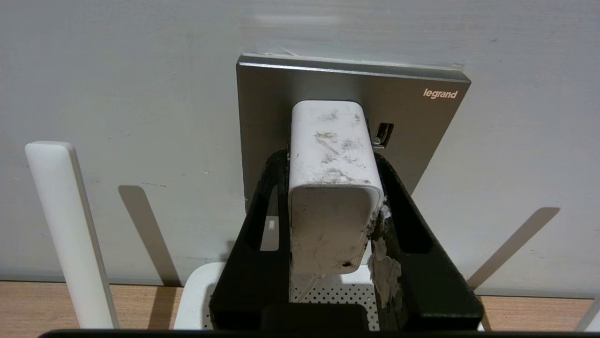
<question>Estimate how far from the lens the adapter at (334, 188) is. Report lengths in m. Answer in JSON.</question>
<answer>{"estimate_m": 0.091}</answer>
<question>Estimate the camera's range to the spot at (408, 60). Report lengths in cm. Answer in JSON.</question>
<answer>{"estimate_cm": 11.7}</answer>
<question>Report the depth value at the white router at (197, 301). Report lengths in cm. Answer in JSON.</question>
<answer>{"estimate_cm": 20.4}</answer>
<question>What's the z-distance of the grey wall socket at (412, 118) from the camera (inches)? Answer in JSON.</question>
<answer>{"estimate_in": 4.9}</answer>
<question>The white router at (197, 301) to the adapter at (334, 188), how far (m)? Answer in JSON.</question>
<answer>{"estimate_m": 0.160}</answer>
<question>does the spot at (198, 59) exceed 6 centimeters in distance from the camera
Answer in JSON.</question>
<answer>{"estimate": true}</answer>
